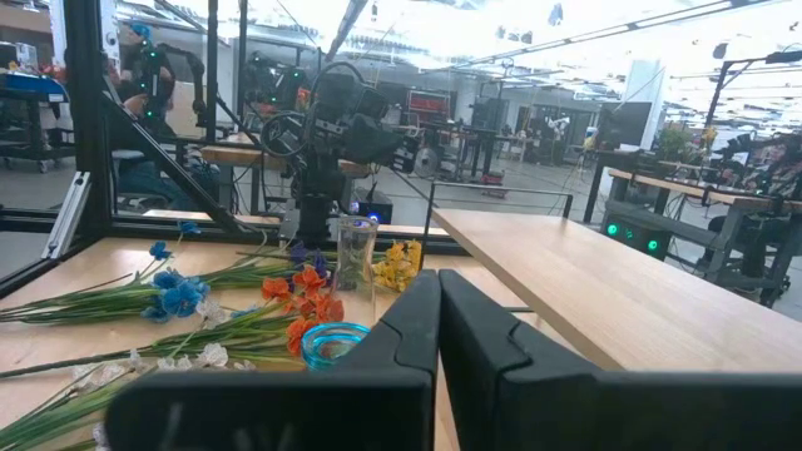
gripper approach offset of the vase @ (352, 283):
35 centimetres.
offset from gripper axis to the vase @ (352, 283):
Left by 7 centimetres; down by 19 centimetres.
